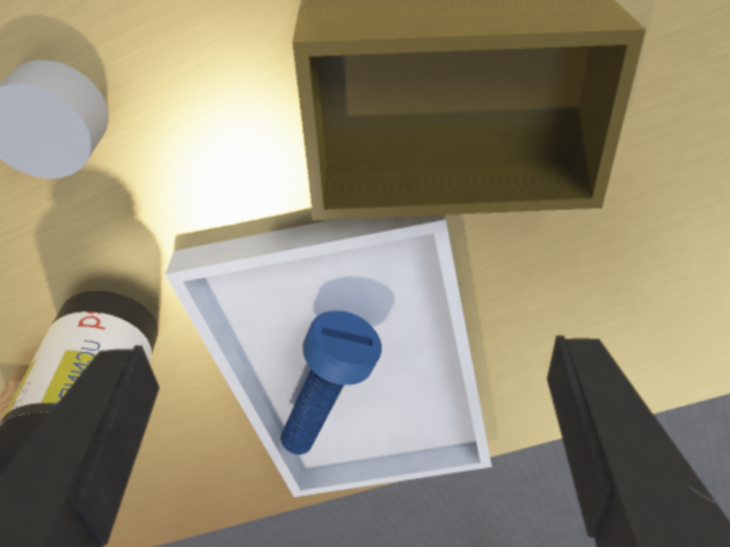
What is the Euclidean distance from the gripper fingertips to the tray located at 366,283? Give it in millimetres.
169 mm.
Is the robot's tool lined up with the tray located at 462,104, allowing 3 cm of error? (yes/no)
No.
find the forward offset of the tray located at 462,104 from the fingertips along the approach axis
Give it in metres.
0.137 m.
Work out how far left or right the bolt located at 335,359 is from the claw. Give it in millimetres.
14 mm left.
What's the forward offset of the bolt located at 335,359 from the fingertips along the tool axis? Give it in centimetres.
9.8 cm.
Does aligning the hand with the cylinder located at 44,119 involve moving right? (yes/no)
No.
